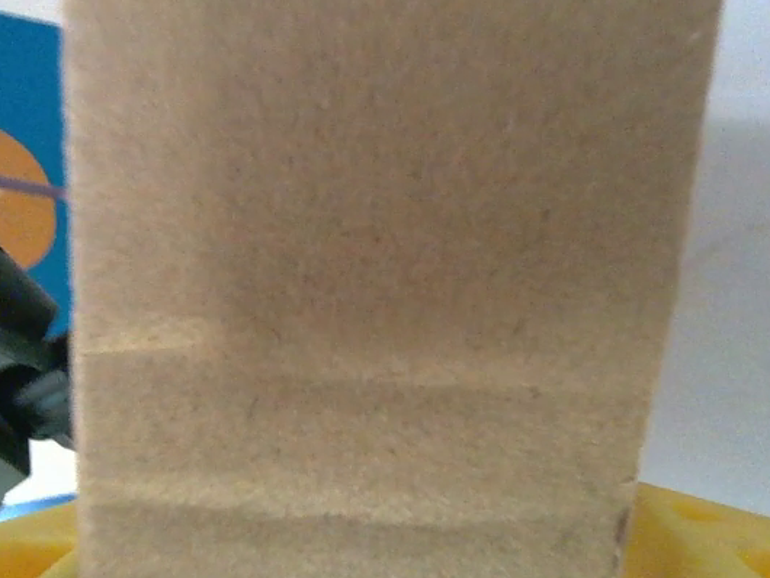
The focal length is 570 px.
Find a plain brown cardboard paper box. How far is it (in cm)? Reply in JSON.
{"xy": [382, 186], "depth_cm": 5.9}
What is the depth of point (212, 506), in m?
0.065
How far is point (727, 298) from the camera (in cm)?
18.5
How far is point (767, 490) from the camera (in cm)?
17.5
